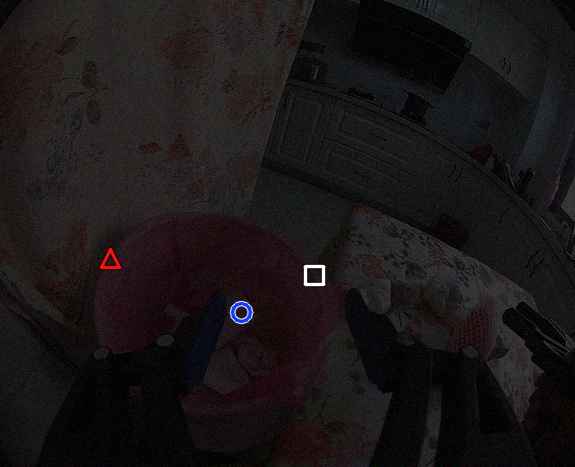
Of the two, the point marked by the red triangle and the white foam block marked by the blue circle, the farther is the white foam block marked by the blue circle.
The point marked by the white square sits 0.254 metres from the camera.
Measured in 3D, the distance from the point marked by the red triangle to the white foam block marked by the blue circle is 0.192 metres.
